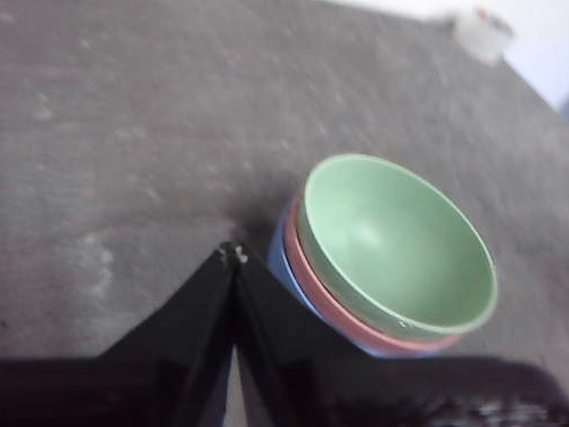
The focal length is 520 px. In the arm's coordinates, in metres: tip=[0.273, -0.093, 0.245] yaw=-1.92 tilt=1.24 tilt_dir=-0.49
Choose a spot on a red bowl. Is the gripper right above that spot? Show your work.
Red bowl: pixel (377, 342)
Spot straight below the gripper: below the image
Error right in the image ≈ 0.156 m
Error up in the image ≈ 0.086 m
Image right, in the arm's axes = (cos(yaw), sin(yaw)) = (cos(-1.92), sin(-1.92)) = (-0.342, -0.940)
Image up, in the arm's axes = (-sin(yaw), cos(yaw)) = (0.940, -0.342)
Move = error right × image right + error up × image up = 0.156 × (-0.342, -0.940) + 0.086 × (0.940, -0.342) = (0.027, -0.176) m
New position = tip + move = (0.273, -0.093) + (0.027, -0.176) = (0.300, -0.269) m
Length of the move = √(0.027² + (-0.176)²) = 0.178 m
Lined up (within 0.02 m)? 0.178 ≥ 0.02, so no
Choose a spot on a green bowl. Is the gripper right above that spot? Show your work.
Green bowl: pixel (389, 245)
Spot straight below the gripper: below the image
Error right in the image ≈ 0.218 m
Error up in the image ≈ 0.205 m
Image right, in the arm's axes = (cos(yaw), sin(yaw)) = (cos(-1.92), sin(-1.92)) = (-0.342, -0.940)
Image up, in the arm's axes = (-sin(yaw), cos(yaw)) = (0.940, -0.342)
Move = error right × image right + error up × image up = 0.218 × (-0.342, -0.940) + 0.205 × (0.940, -0.342) = (0.118, -0.275) m
New position = tip + move = (0.273, -0.093) + (0.118, -0.275) = (0.391, -0.368) m
Length of the move = √(0.118² + (-0.275)²) = 0.299 m
Lined up (within 0.02 m)? 0.299 ≥ 0.02, so no
